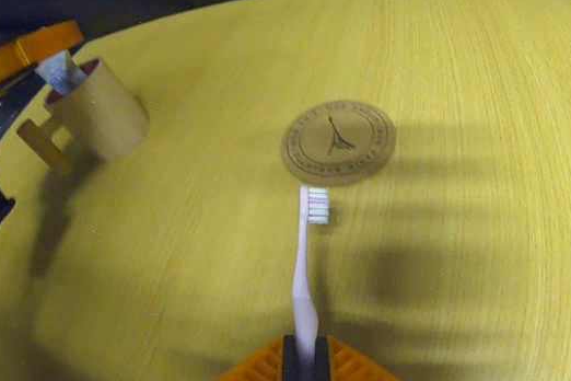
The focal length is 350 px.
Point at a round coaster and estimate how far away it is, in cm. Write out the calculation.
Location: (338, 141)
Endpoints: (284, 163), (392, 122)
Apparent span = √((392 - 284)² + (163 - 122)²) = 116 px
Physical span ≈ 10.1 cm
Distance from the camera = focal length · physical span / apparent span = 350 · 10.1 / 116 = 30.5 cm
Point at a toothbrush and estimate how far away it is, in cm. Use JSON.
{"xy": [305, 311], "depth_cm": 15.1}
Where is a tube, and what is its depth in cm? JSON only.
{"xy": [62, 74], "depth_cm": 28.6}
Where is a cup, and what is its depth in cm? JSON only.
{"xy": [98, 113], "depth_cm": 30.9}
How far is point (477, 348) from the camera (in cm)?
17.4
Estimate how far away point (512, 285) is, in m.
0.188
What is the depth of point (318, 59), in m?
0.365
